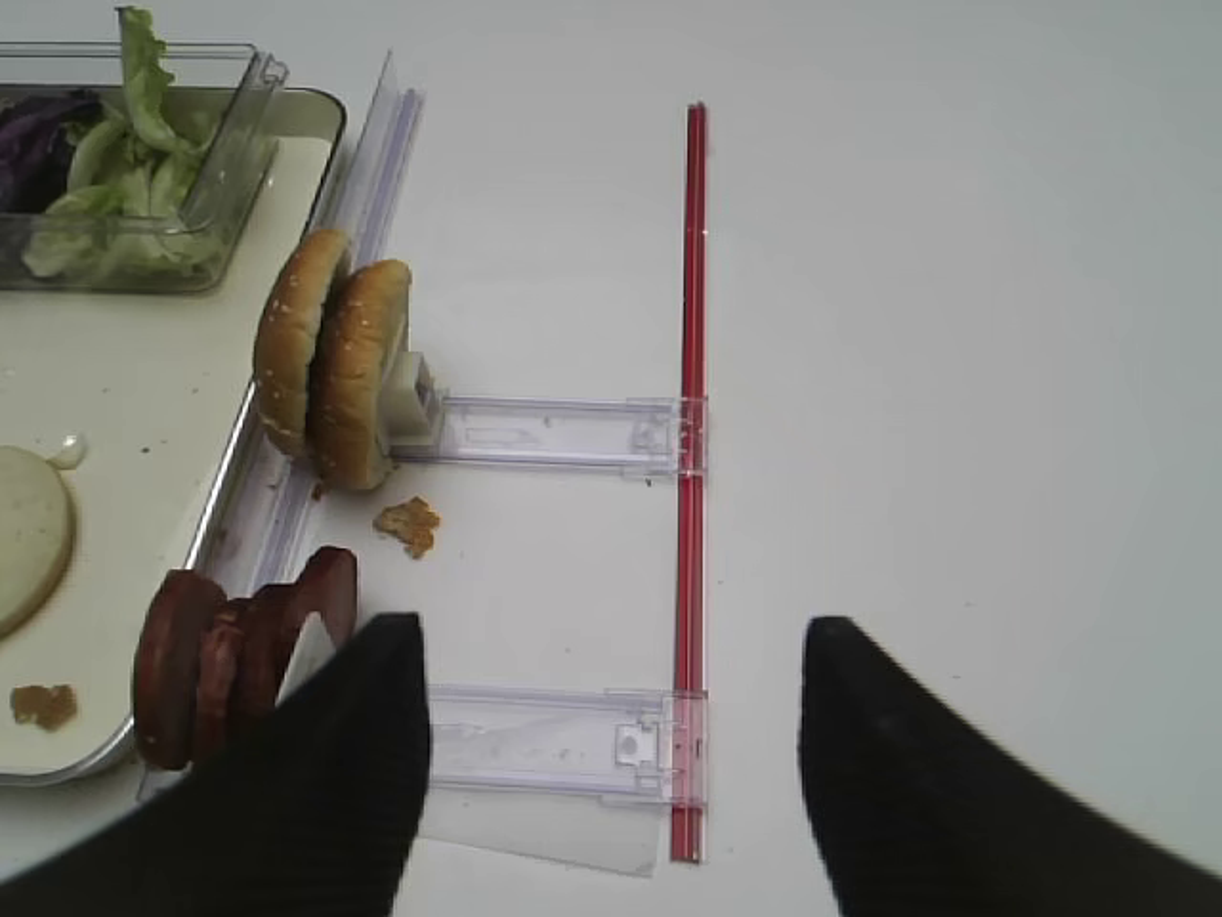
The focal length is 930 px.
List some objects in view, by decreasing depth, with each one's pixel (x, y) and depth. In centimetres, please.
clear plastic container: [235, 85]; 47.5 cm
purple cabbage: [37, 149]; 46.1 cm
green lettuce: [98, 148]; 45.5 cm
green lettuce: [146, 83]; 44.7 cm
green lettuce: [50, 253]; 43.4 cm
green lettuce: [146, 253]; 43.1 cm
metal tray: [155, 388]; 41.7 cm
clear plastic rail: [634, 436]; 40.1 cm
brown food crumb: [413, 522]; 37.7 cm
white round cheese slice: [37, 528]; 36.4 cm
brown food crumb: [46, 707]; 33.4 cm
clear plastic rail: [625, 747]; 32.5 cm
red stick: [686, 839]; 30.8 cm

